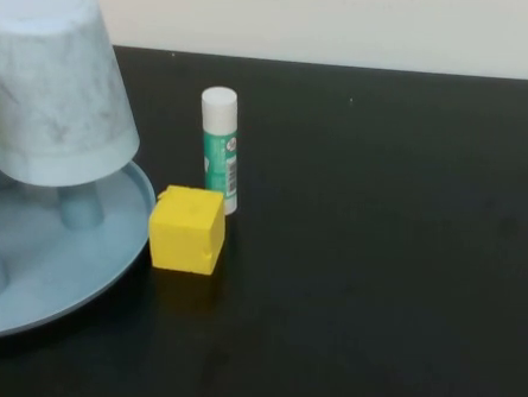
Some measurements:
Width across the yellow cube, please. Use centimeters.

3.7 centimeters

